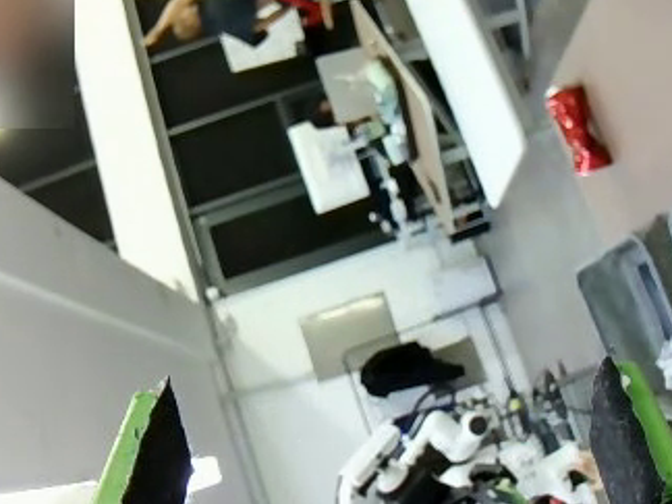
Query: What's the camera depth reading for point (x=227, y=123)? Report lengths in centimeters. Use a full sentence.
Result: The distance between the lens and point (x=227, y=123) is 555 cm.
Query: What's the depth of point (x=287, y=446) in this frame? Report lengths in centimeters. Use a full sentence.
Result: The z-distance from the camera to point (x=287, y=446) is 548 cm.
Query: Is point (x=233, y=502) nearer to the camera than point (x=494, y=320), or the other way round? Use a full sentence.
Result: Between point (x=233, y=502) and point (x=494, y=320), the nearer to the camera turns out to be point (x=233, y=502).
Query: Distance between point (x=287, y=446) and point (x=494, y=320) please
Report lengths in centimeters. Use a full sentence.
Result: In the real scene, point (x=287, y=446) and point (x=494, y=320) are separated by 181 cm, point to point.
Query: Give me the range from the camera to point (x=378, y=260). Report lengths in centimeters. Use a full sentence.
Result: From where the picture was taken, point (x=378, y=260) is about 571 cm away.
